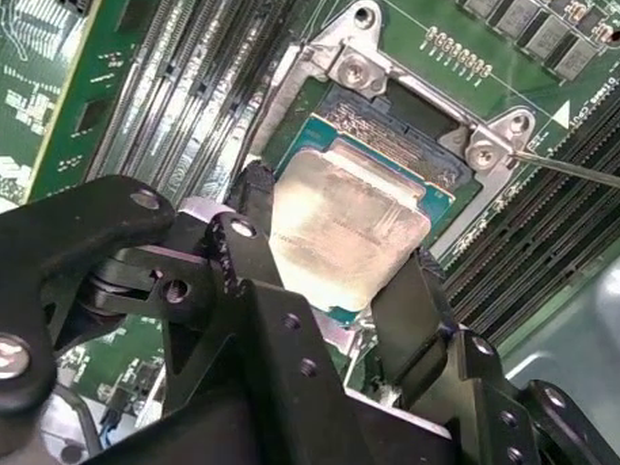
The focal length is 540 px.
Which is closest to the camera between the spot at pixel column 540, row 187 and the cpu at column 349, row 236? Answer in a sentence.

Checking the spot at pixel column 540, row 187 against the cpu at column 349, row 236, the one with less depth is the cpu at column 349, row 236.

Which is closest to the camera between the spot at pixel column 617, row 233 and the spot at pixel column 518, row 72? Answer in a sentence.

Checking the spot at pixel column 617, row 233 against the spot at pixel column 518, row 72, the one with less depth is the spot at pixel column 518, row 72.

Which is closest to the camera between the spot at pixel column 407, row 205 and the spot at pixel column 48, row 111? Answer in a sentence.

Checking the spot at pixel column 407, row 205 against the spot at pixel column 48, row 111, the one with less depth is the spot at pixel column 407, row 205.

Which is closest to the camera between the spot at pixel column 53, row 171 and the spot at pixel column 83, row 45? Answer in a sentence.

Checking the spot at pixel column 53, row 171 against the spot at pixel column 83, row 45, the one with less depth is the spot at pixel column 83, row 45.

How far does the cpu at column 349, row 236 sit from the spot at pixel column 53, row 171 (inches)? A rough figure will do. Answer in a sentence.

The distance of the spot at pixel column 53, row 171 from the cpu at column 349, row 236 is about 3 in.

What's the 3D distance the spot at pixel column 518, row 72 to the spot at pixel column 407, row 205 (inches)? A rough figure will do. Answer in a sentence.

Between the spot at pixel column 518, row 72 and the spot at pixel column 407, row 205, the distance is 2 in.

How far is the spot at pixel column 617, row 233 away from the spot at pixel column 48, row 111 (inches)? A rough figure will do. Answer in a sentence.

distance from the spot at pixel column 617, row 233 to the spot at pixel column 48, row 111 is roughly 7 in

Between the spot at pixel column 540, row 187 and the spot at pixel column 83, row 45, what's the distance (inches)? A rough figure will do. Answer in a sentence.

The distance of the spot at pixel column 540, row 187 from the spot at pixel column 83, row 45 is about 5 in.

